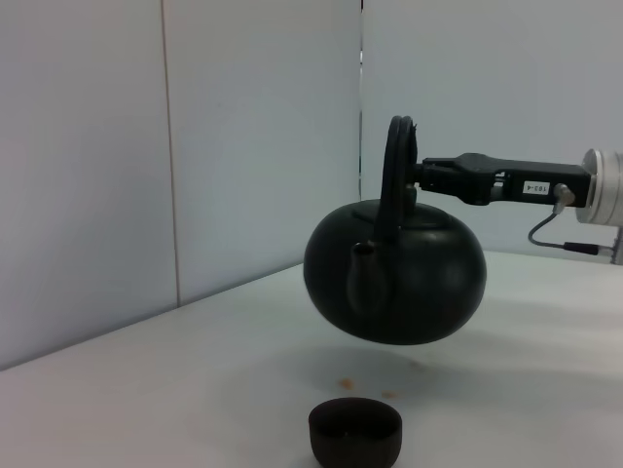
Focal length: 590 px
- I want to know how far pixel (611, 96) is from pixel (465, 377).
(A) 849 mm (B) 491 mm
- B
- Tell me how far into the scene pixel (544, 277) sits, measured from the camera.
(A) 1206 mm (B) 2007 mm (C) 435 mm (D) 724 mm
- D
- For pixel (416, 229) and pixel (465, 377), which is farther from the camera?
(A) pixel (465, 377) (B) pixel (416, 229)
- A
